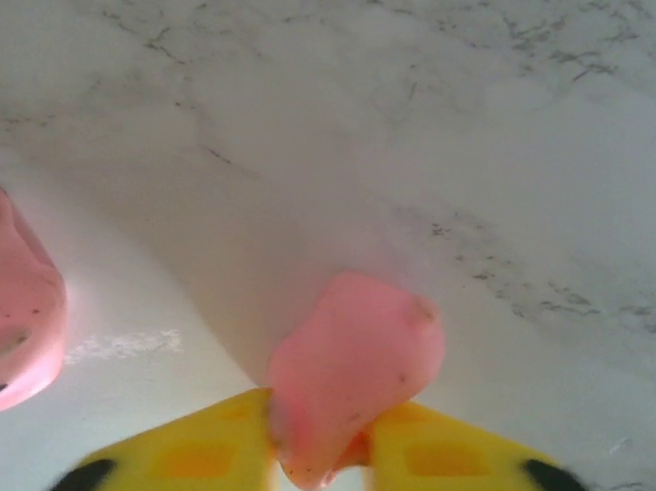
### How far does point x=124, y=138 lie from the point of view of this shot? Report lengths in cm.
Approx. 8.5 cm

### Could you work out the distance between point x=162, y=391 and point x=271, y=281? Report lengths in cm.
Approx. 3.6 cm

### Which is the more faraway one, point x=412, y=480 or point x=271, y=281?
Point x=271, y=281

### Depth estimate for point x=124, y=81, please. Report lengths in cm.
Approx. 8.2 cm

